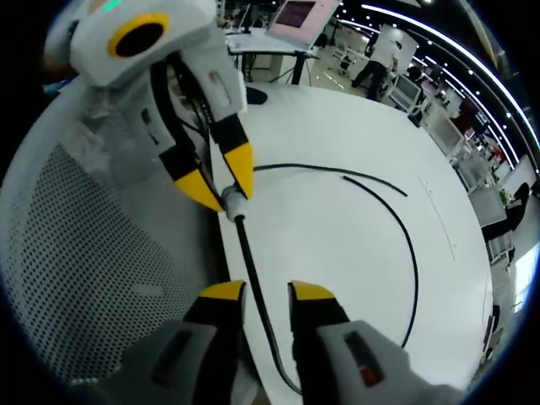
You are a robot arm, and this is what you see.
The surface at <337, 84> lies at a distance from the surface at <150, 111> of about 391.6 centimetres.
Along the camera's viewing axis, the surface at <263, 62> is 218.6 centimetres out.
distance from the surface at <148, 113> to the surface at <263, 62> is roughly 307.1 centimetres
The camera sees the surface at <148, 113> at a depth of 8.1 centimetres.
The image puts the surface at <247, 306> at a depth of 19.5 centimetres.
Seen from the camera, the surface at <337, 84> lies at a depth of 282.6 centimetres.
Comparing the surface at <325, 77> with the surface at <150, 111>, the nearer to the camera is the surface at <150, 111>.
